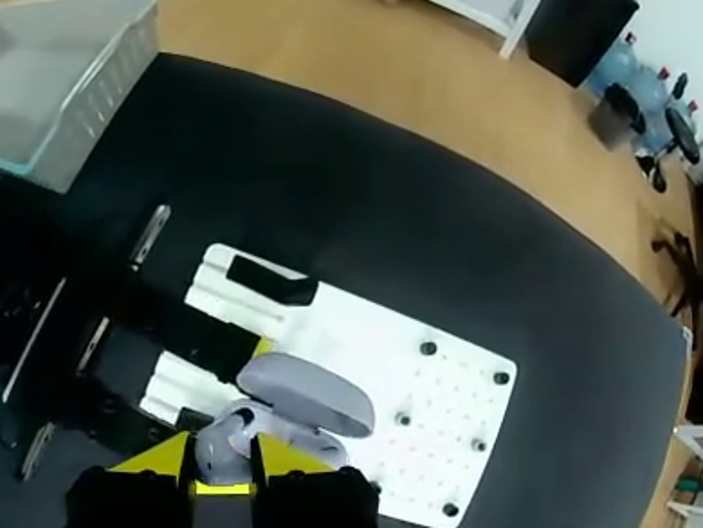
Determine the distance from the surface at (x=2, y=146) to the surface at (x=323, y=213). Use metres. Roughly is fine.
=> 0.38 m
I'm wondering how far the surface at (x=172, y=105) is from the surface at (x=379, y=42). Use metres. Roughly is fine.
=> 1.38 m
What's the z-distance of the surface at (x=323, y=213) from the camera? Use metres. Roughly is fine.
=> 0.33 m
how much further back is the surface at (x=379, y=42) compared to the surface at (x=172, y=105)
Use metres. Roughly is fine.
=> 1.09 m
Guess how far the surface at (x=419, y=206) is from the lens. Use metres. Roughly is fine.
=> 0.36 m
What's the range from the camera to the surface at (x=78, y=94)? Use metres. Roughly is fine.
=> 0.25 m
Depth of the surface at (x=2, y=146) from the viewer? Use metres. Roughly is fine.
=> 0.29 m
